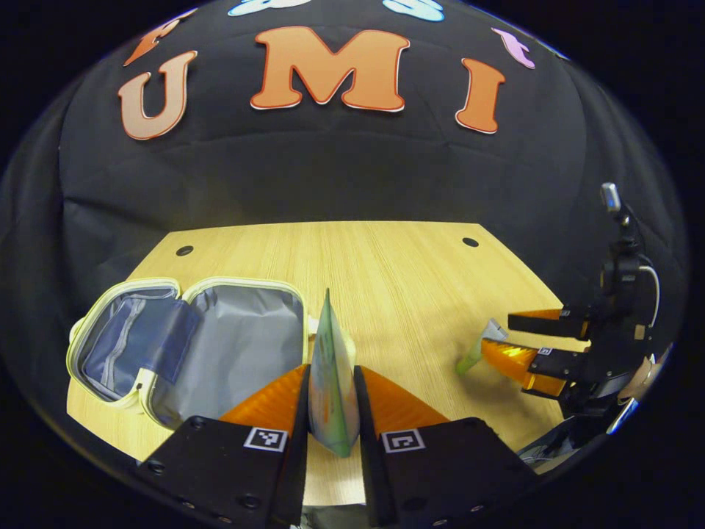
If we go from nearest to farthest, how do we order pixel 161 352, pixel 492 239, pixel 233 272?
pixel 161 352
pixel 233 272
pixel 492 239

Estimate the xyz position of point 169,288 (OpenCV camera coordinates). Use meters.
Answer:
(-0.352, 0.051, 0.351)

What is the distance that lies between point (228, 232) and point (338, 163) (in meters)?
0.40

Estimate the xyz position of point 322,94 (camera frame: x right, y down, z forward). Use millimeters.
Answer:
(-58, -451, 408)

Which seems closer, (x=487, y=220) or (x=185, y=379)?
(x=185, y=379)

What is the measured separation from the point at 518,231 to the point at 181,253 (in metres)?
1.23

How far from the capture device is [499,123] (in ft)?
1.53

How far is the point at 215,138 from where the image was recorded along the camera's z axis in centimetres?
44.7

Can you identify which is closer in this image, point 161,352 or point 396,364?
point 161,352

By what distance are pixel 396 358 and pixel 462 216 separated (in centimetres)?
61.0

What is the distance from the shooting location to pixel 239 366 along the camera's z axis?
11.62 inches

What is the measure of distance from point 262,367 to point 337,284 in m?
0.24

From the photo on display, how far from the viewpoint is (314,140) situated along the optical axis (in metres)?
0.51

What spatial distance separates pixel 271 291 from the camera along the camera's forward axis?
0.38 m

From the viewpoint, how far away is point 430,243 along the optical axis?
2.084 feet

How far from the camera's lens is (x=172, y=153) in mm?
441

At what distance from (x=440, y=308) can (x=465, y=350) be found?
11.0 centimetres

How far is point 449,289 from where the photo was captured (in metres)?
0.48

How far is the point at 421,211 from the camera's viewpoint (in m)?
0.70

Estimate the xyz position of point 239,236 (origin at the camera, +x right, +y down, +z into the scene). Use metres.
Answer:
(-0.328, -0.093, 0.621)

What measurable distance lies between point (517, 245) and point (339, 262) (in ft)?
2.77

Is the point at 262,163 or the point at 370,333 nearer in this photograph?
the point at 370,333

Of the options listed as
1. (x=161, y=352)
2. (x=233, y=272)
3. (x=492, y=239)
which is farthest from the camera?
(x=492, y=239)
